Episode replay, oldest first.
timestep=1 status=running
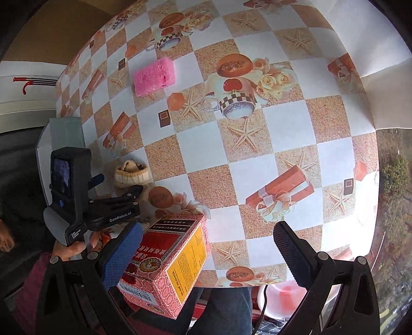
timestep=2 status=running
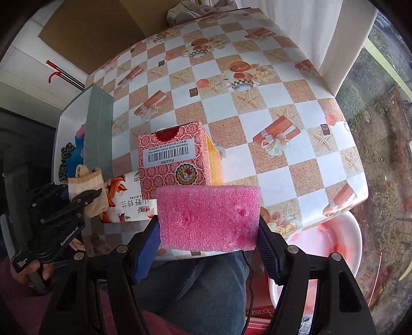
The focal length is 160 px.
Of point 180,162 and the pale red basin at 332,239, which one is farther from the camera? The pale red basin at 332,239
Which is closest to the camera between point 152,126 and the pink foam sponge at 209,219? The pink foam sponge at 209,219
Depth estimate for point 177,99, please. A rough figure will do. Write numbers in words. Three hundred forty-five millimetres
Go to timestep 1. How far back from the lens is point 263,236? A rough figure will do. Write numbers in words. Two hundred thirty-three millimetres
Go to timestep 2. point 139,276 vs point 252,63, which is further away Point 252,63
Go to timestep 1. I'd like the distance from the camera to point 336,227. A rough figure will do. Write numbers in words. One hundred ninety-one millimetres
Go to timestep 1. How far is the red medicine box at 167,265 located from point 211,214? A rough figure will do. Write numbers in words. One hundred twenty-three millimetres
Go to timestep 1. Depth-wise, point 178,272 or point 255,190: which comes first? Point 178,272
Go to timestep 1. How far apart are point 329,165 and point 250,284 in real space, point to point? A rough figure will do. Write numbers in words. Two hundred fifty-five millimetres
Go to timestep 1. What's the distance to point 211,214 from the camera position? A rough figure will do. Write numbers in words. Two hundred fifty millimetres
